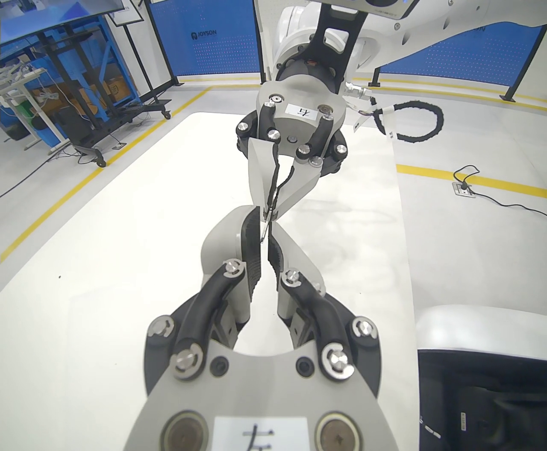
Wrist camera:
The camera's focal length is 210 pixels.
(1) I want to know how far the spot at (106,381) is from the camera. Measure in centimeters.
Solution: 21.9 cm
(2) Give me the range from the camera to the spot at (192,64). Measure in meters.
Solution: 2.974 m
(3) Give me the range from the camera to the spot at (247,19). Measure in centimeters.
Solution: 235.7 cm
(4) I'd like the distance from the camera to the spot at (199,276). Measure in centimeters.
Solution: 29.3 cm
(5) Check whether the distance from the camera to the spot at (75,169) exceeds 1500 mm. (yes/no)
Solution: yes
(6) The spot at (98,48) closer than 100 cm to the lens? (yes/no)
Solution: no
